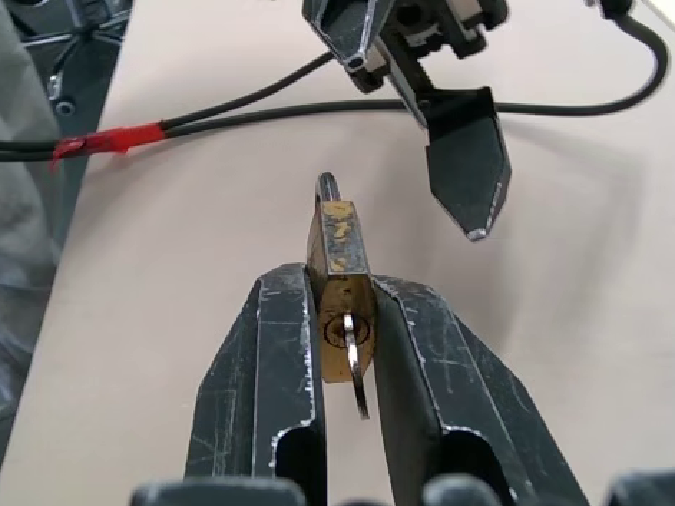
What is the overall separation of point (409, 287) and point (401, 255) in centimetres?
17.7

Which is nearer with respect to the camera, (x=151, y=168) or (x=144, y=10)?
(x=151, y=168)

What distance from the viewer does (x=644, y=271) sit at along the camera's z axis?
261 millimetres

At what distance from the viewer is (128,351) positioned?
232 mm

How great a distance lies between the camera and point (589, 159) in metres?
0.316

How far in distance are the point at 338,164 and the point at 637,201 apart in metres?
0.152

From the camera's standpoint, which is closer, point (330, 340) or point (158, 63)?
point (330, 340)

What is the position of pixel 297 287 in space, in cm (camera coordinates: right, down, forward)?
(-0.6, 0.5, 8.4)

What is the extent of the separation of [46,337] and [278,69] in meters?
0.233

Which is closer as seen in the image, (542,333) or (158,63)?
(542,333)

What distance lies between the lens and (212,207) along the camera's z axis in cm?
29.0

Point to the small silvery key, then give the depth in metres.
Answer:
[354, 363], 0.088 metres

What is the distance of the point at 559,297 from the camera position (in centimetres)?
24.9

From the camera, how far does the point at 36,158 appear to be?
0.287 metres

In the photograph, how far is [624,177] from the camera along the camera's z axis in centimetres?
30.6

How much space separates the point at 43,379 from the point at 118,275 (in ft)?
0.190

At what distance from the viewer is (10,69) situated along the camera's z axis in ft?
2.096

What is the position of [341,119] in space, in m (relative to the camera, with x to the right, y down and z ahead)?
(0.002, -0.080, 0.341)

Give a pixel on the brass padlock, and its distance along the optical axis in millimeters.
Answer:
(337, 254), 95 millimeters
